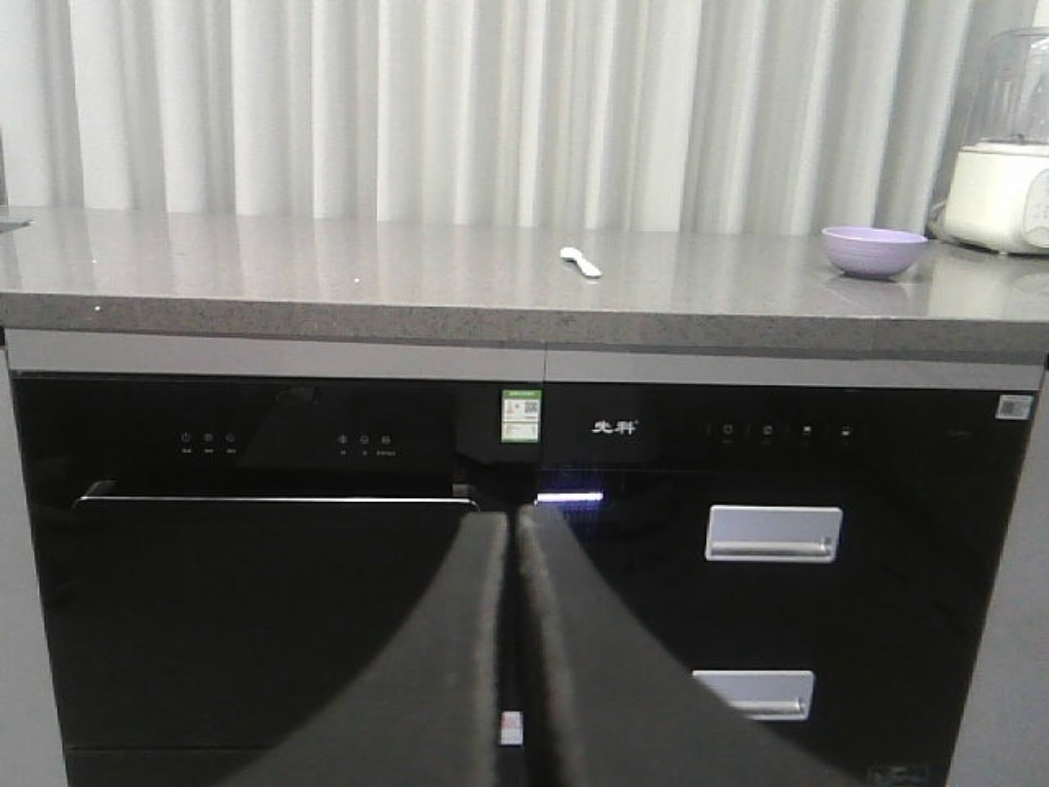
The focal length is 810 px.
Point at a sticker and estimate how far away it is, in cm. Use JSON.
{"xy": [522, 402], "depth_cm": 93.7}
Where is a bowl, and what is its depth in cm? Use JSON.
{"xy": [869, 253], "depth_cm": 108.7}
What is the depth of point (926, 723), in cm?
110.5
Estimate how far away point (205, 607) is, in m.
0.986
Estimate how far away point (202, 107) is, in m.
1.455
